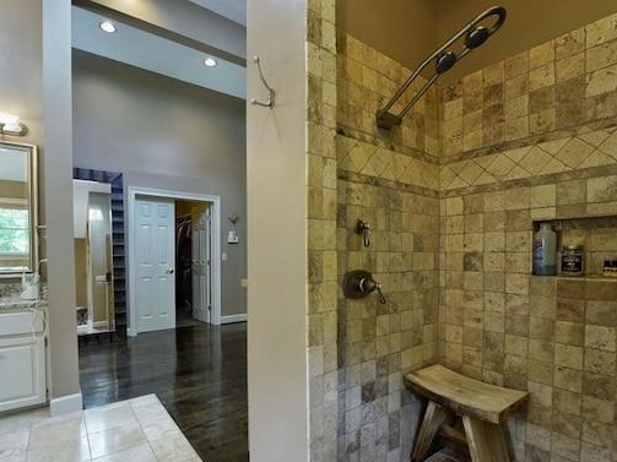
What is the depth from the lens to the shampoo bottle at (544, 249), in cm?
145.6
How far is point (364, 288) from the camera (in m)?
1.370
